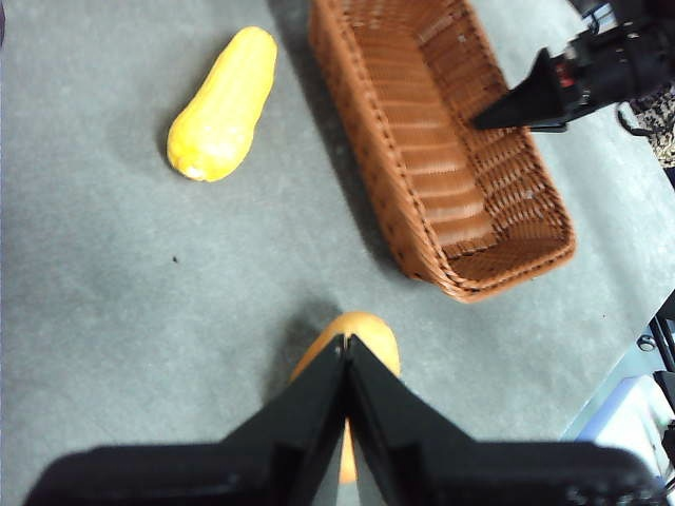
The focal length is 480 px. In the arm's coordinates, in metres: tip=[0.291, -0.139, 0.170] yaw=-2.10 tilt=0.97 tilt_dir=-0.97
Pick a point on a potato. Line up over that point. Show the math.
Potato: at (367, 329)
Spot straight below the gripper: (185, 426)
Error right in the image ~ 0.082 m
Error up in the image ~ 0.052 m
Image right, in the arm's axes = (cos(yaw), sin(yaw)) = (cos(-2.10), sin(-2.10)) = (-0.505, -0.863)
Image up, in the arm's axes = (-sin(yaw), cos(yaw)) = (0.863, -0.505)
Move = error right * image right + error up * image up = 0.082 * (-0.505, -0.863) + 0.052 * (0.863, -0.505) = (0.003, -0.097) m
Target = tip + move = (0.291, -0.139) + (0.003, -0.097) = (0.294, -0.236) m
Length of the move = sqrt(0.003**2 + (-0.097)**2) = 0.097 m
Lined up before the move (within 0.02 m)? 0.097 >= 0.02, so no
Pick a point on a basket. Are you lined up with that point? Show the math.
Basket: at (443, 137)
Spot straight below the gripper: (185, 426)
Error right in the image ~ 0.195 m
Error up in the image ~ 0.272 m
Image right, in the arm's axes = (cos(yaw), sin(yaw)) = (cos(-2.10), sin(-2.10)) = (-0.505, -0.863)
Image up, in the arm's axes = (-sin(yaw), cos(yaw)) = (0.863, -0.505)
Move = error right * image right + error up * image up = 0.195 * (-0.505, -0.863) + 0.272 * (0.863, -0.505) = (0.136, -0.306) m
Target = tip + move = (0.291, -0.139) + (0.136, -0.306) = (0.427, -0.445) m
Length of the move = sqrt(0.136**2 + (-0.306)**2) = 0.335 m
Lined up (within 0.02 m)? 0.335 >= 0.02, so no
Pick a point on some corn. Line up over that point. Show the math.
Corn: at (224, 103)
Spot straight below the gripper: (185, 426)
Error right in the image ~ -0.018 m (measured parallel to the ground, though from here the point appears right of the landing spot)
Error up in the image ~ 0.179 m
Image right, in the arm's axes = (cos(yaw), sin(yaw)) = (cos(-2.10), sin(-2.10)) = (-0.505, -0.863)
Image up, in the arm's axes = (-sin(yaw), cos(yaw)) = (0.863, -0.505)
Move = error right * image right + error up * image up = -0.018 * (-0.505, -0.863) + 0.179 * (0.863, -0.505) = (0.164, -0.075) m
Target = tip + move = (0.291, -0.139) + (0.164, -0.075) = (0.455, -0.214) m
Length of the move = sqrt(0.164**2 + (-0.075)**2) = 0.180 m
Lined up before the move (within 0.02 m)? 0.180 >= 0.02, so no
